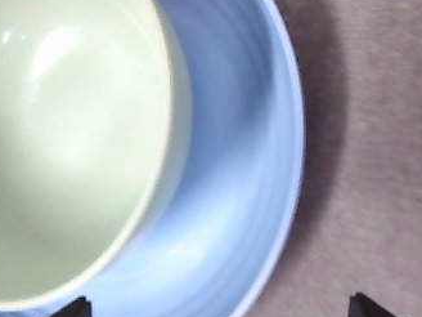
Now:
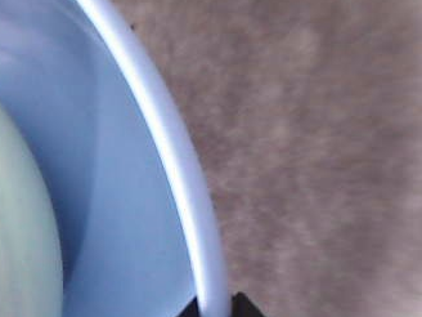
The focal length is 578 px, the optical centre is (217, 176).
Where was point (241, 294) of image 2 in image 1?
on the gripper
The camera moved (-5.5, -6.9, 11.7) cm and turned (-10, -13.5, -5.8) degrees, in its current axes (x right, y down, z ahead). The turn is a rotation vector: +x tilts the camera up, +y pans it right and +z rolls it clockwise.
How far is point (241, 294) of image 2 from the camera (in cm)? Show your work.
Same point in image 1: it moves with the camera, so can't triangulate
Depth ≈ 12.3 cm
